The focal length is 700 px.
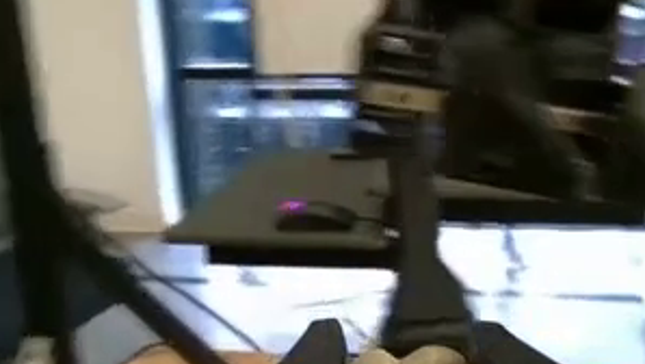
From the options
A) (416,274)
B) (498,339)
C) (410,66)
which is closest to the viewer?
(498,339)

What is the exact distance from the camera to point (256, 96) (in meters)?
3.430

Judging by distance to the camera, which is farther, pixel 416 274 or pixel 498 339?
pixel 416 274

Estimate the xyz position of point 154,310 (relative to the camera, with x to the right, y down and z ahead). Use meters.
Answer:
(-0.156, 0.121, 0.657)

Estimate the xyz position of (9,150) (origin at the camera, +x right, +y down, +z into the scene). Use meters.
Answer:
(-0.273, -0.027, 0.630)

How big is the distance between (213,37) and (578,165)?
3.571 metres

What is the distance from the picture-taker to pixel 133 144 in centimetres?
367.7

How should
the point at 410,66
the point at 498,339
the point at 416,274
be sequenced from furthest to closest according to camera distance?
the point at 416,274
the point at 410,66
the point at 498,339

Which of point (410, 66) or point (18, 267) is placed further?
point (18, 267)

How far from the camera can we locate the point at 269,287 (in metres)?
3.074

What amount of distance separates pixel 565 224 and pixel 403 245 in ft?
1.492

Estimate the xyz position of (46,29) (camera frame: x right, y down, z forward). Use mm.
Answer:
(-1335, -736, 3524)

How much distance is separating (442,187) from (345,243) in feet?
0.544

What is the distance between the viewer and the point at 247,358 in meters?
0.831

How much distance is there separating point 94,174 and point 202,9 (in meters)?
1.012

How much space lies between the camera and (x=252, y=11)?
3236 millimetres

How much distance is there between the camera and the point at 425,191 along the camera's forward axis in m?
0.670

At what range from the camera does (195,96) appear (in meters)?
3.794

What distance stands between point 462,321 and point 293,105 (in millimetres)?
2817

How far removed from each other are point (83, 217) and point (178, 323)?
13.3cm

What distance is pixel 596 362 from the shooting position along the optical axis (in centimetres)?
239.2

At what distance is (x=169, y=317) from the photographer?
2.160ft
